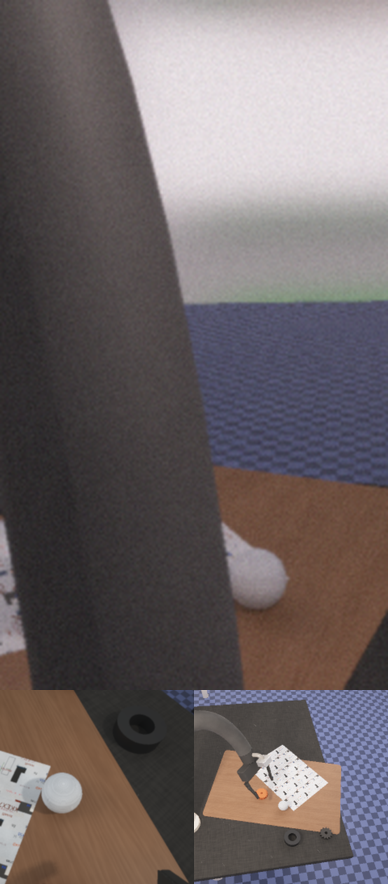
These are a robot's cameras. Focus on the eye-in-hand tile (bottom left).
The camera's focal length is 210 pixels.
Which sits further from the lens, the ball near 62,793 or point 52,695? point 52,695
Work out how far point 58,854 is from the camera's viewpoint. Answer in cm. 19.8
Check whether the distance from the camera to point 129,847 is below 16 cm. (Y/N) N.
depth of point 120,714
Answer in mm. 274
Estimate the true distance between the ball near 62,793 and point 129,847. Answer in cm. 8.9
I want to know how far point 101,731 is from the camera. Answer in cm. 28.0
